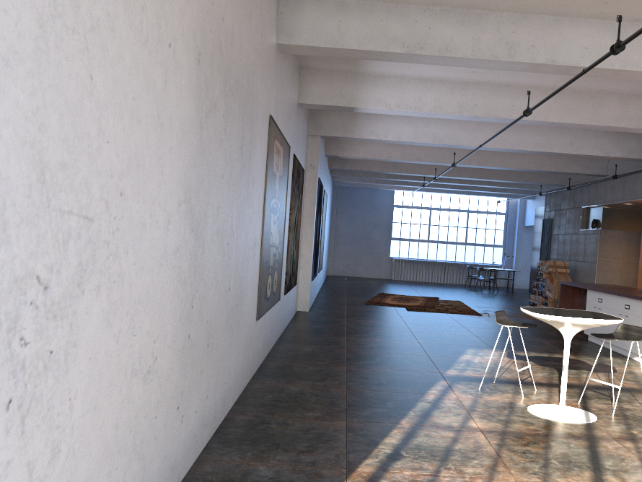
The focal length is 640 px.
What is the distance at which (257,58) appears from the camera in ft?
18.3

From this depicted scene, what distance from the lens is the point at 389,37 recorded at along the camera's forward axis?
671 cm

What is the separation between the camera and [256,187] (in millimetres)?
6009

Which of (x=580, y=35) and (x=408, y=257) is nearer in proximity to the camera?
(x=580, y=35)

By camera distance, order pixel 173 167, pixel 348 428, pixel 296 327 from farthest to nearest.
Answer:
pixel 296 327
pixel 348 428
pixel 173 167

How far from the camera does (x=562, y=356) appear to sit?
29.8 ft

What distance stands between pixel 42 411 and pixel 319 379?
4863 millimetres

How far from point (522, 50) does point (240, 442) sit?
4.85m

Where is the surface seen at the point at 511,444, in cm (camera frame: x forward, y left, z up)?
(479, -147, -156)

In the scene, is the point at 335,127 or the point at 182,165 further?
the point at 335,127

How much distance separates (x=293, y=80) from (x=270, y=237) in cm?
270

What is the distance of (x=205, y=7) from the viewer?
11.9 ft

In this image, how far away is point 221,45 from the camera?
13.5ft

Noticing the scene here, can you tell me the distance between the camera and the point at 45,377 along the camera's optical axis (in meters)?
1.94

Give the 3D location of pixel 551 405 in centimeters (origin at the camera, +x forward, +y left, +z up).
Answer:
(608, -225, -160)

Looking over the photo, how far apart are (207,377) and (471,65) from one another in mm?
4541

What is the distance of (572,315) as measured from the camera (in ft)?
18.2

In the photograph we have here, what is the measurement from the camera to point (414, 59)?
6.91m

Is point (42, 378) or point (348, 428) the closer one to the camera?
point (42, 378)

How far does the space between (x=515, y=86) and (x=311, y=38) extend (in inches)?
162

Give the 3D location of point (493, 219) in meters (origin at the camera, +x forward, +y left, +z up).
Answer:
(25.51, -6.95, 0.86)

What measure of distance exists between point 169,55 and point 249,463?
254 cm

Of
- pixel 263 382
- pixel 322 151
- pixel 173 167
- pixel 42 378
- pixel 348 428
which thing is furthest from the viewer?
pixel 322 151
